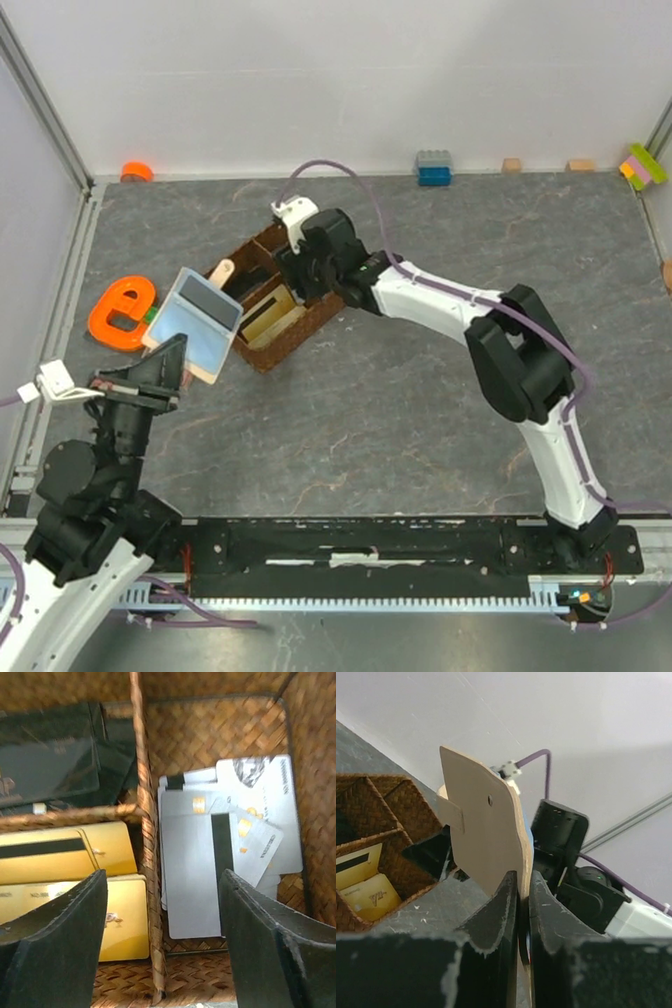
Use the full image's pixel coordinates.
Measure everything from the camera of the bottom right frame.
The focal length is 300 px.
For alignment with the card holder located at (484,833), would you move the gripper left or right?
Left, as far as I can tell.
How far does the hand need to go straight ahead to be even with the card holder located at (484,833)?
Still 40 millimetres.
